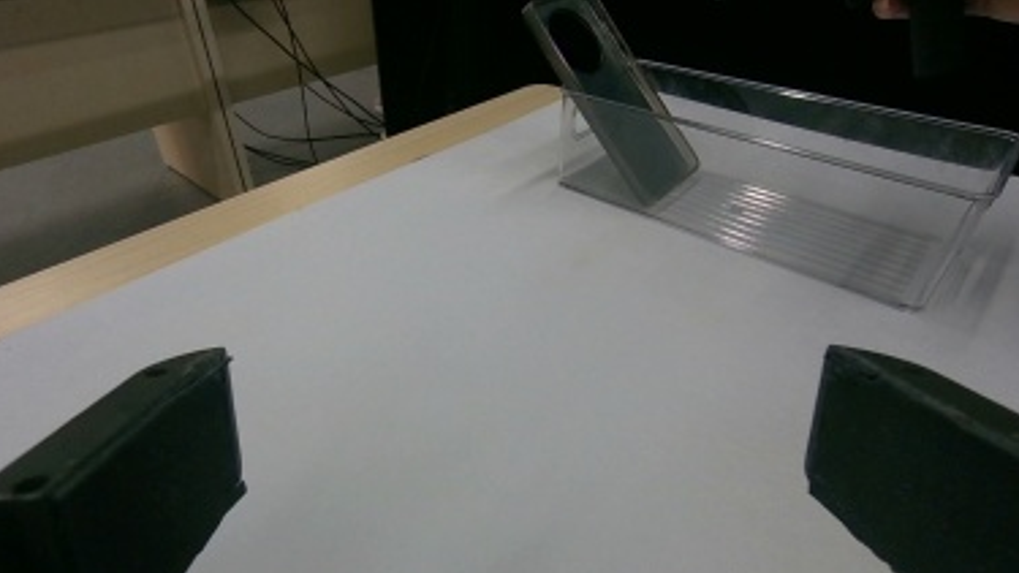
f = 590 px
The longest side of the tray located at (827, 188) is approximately 24.6 centimeters.
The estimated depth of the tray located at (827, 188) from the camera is 33.3 centimeters.
